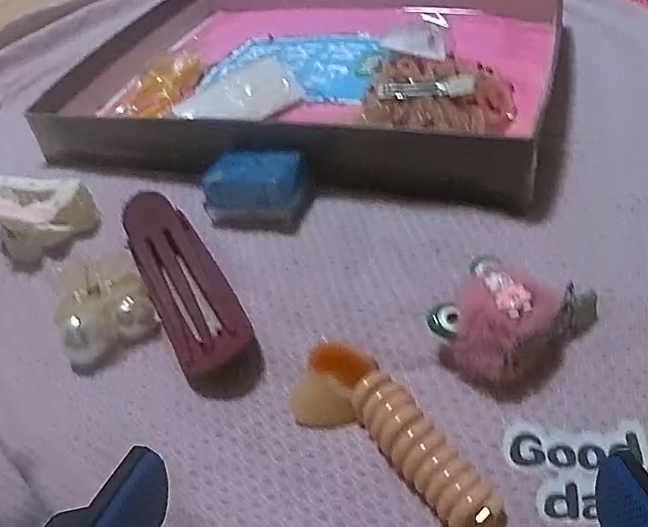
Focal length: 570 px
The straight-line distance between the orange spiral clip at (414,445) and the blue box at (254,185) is 5.2 in.
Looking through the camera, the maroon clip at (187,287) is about 9.2 in away.
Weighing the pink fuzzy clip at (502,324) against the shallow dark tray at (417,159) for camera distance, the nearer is the pink fuzzy clip.
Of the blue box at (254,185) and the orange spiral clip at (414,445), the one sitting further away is the blue box.
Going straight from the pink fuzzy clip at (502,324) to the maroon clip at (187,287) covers 5.1 in.
